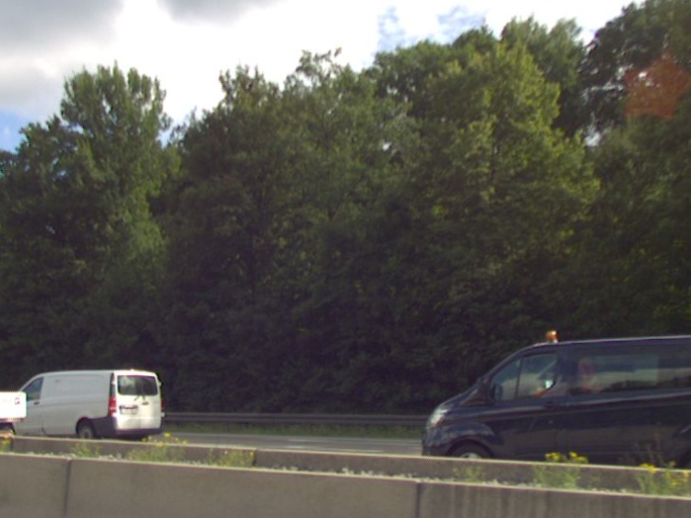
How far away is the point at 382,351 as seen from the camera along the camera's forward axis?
4137cm

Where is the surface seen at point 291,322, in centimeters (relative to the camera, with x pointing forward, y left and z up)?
(4236, 232, -255)

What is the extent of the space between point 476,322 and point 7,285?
26.0m

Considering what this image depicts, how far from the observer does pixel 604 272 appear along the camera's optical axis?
1443 inches

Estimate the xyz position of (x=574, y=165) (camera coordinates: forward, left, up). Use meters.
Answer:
(38.78, -8.15, 3.21)

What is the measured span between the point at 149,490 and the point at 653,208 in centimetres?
2986

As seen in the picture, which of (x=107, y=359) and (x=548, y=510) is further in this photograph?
(x=107, y=359)

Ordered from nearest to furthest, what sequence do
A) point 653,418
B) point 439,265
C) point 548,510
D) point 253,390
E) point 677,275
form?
point 548,510 → point 653,418 → point 677,275 → point 439,265 → point 253,390

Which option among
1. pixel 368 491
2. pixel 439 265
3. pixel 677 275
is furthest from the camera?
pixel 439 265

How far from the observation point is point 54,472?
8.56m

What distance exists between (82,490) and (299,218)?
41.1m

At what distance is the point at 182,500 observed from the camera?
7671 mm

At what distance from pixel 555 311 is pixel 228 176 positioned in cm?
1576

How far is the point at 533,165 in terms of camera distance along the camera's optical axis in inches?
1561

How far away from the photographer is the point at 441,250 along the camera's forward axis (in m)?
39.1

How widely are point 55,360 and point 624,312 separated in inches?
1131

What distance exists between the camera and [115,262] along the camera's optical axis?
51849 mm

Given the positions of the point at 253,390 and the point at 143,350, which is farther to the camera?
the point at 143,350

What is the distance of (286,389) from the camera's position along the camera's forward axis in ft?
140

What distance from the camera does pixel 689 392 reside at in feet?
38.9

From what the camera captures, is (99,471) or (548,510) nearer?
(548,510)

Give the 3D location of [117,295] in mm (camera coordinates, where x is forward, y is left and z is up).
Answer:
(48064, 11046, -1672)

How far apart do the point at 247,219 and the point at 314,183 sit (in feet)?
13.3
